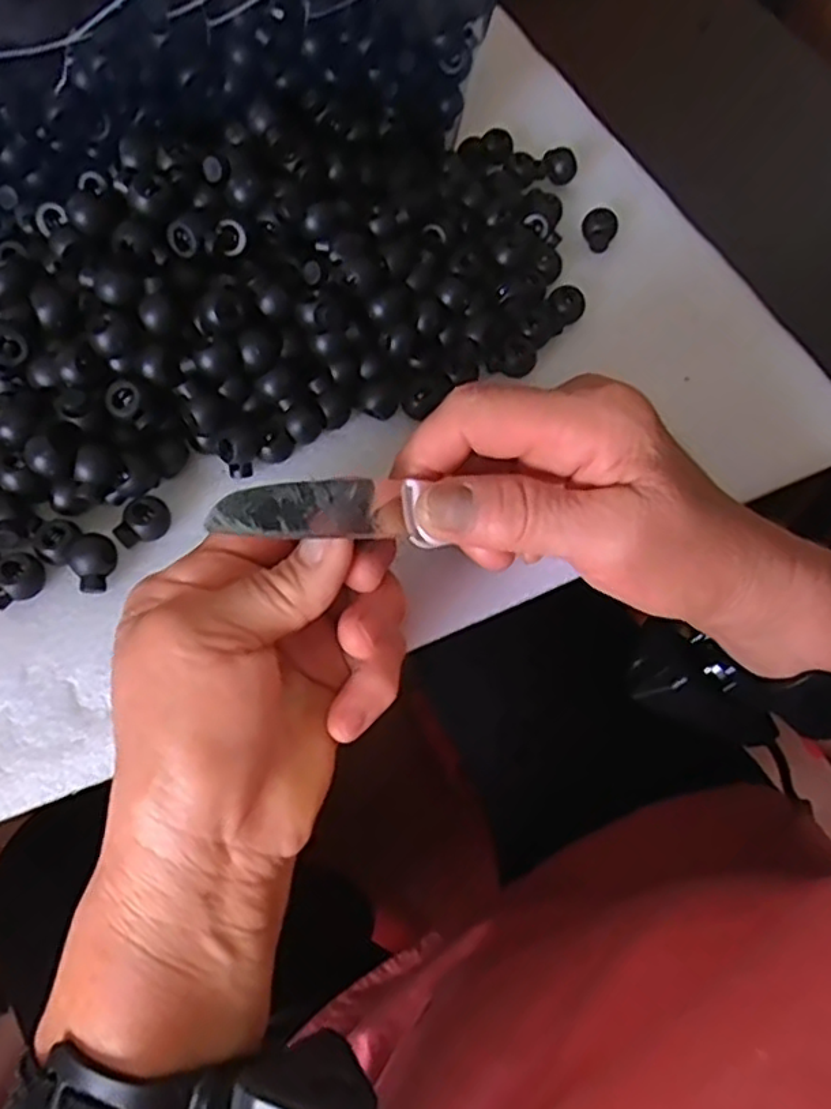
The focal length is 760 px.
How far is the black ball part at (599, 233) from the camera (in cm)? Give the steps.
Edges: (599, 207), (599, 254)
Real size ≈ 2.4 cm
Size in pixels = 254 − 207 = 47 px
Depth = focal length × real size ÷ size in pixels = 760 × 2.4 ÷ 47 = 38.8 cm
